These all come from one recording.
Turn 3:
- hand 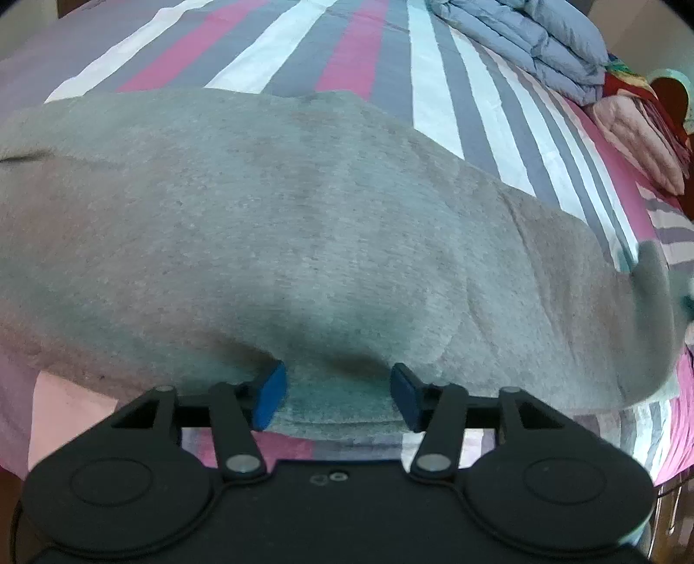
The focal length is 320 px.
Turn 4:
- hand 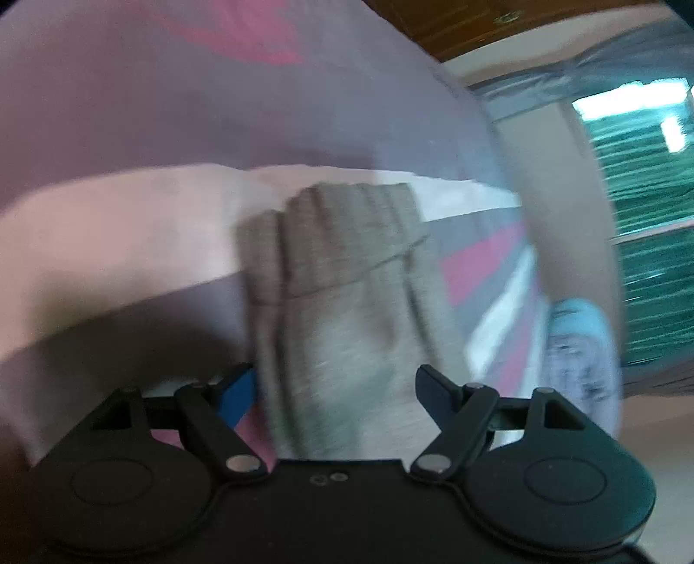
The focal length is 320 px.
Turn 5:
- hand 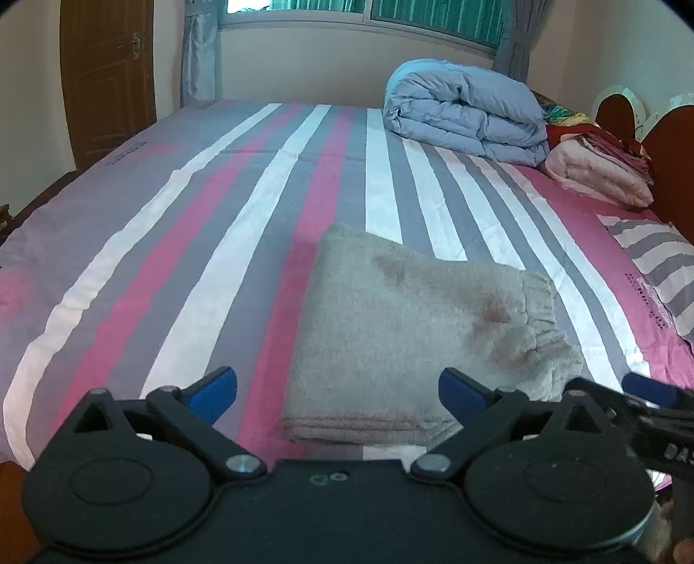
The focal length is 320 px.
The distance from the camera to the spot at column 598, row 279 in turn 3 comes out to 24.6 centimetres.
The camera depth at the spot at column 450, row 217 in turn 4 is 35.6 centimetres.
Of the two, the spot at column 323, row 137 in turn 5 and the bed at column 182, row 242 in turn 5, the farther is the spot at column 323, row 137 in turn 5.
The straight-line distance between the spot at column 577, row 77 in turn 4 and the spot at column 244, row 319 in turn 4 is 193.6 centimetres.
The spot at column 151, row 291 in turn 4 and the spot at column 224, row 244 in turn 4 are 4.3 centimetres apart.
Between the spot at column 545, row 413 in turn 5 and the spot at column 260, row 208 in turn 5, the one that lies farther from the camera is the spot at column 260, row 208 in turn 5.
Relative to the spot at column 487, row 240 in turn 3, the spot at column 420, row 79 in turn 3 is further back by 11.0 centimetres.
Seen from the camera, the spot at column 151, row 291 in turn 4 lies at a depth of 11.5 centimetres.
